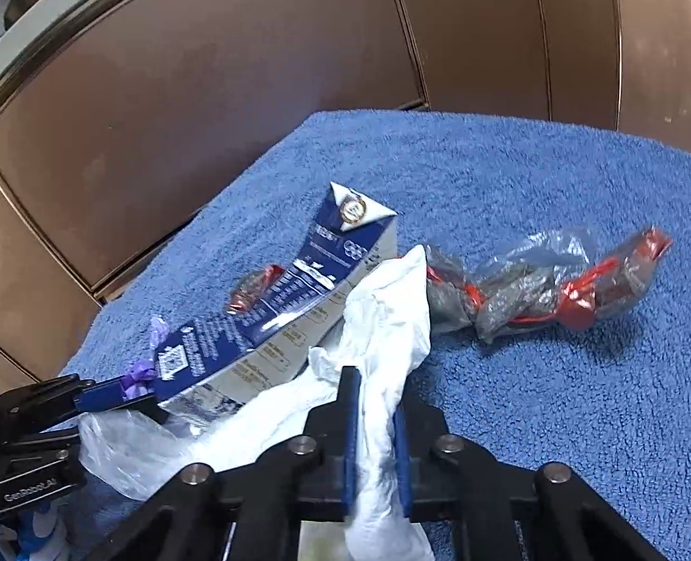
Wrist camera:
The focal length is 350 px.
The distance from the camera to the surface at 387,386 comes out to 99 mm.
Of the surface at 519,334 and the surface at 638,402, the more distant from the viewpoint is the surface at 519,334.
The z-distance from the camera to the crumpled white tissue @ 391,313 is 119 mm.
